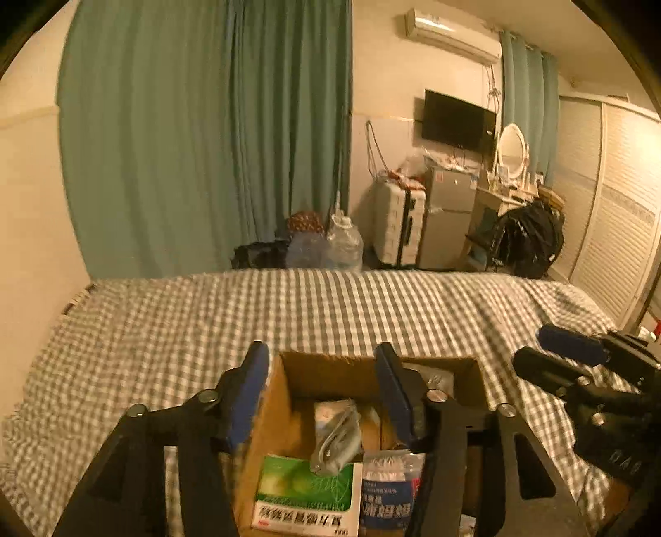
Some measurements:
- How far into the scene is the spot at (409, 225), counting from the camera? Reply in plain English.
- The distance from the camera to the spot at (409, 225) is 5.4 ft.
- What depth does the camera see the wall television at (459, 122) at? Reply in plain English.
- The wall television at (459, 122) sits 5.1 ft from the camera.
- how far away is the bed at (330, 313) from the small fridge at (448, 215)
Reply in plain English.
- The vector from the small fridge at (448, 215) to the bed at (330, 313) has a length of 5.3 ft.
